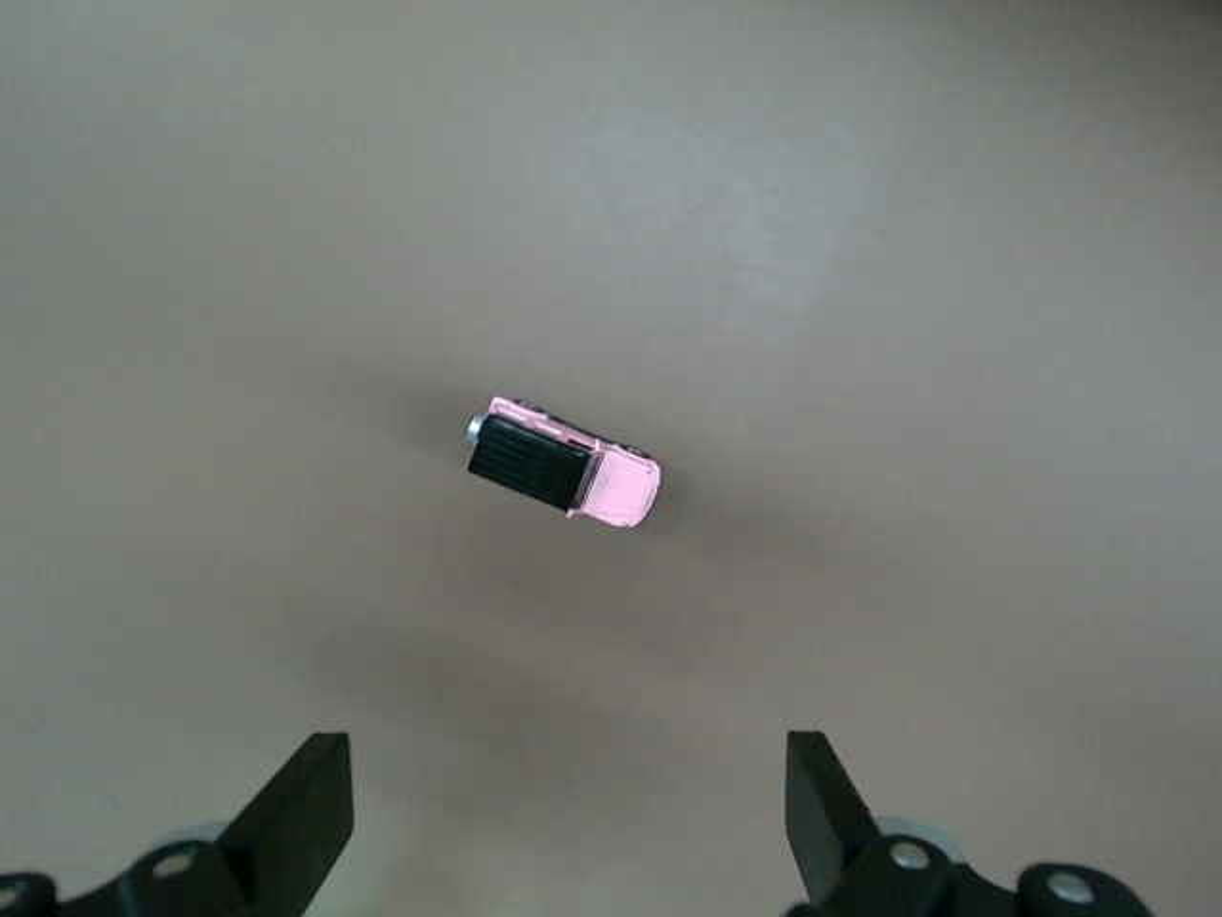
> What distance is the pink jeep toy near (548, 459) from the camera at? Tell me briefly.
46.8 cm.
> Would the pink jeep toy near (548, 459) make it through a 12 cm-wide passage? Reply YES or NO.
YES
> What size is the pink jeep toy near (548, 459) along its longest edge? Answer in a sentence.
I'd guess 13.0 cm.
